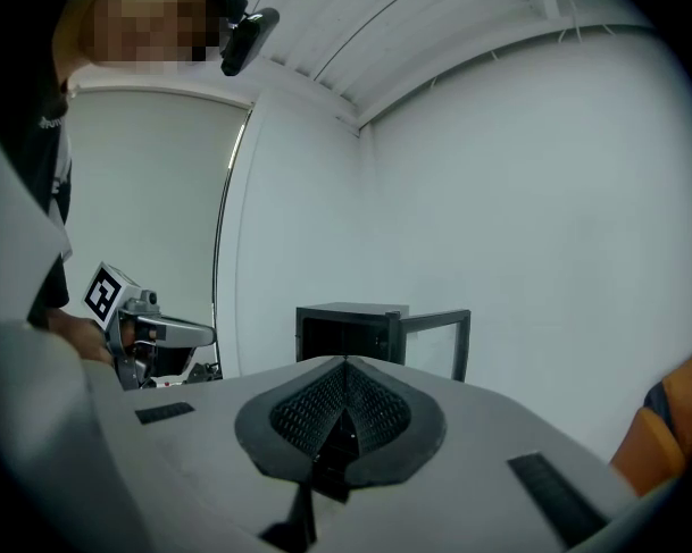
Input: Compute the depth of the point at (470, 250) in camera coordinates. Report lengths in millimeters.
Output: 814 mm
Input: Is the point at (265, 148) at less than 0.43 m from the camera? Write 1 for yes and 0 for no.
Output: 0
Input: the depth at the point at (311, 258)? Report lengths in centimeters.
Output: 108.6 cm
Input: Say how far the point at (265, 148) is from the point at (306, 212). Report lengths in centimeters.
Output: 51.9 cm
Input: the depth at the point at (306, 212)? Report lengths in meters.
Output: 1.074 m
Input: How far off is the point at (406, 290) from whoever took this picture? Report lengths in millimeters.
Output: 1116 mm
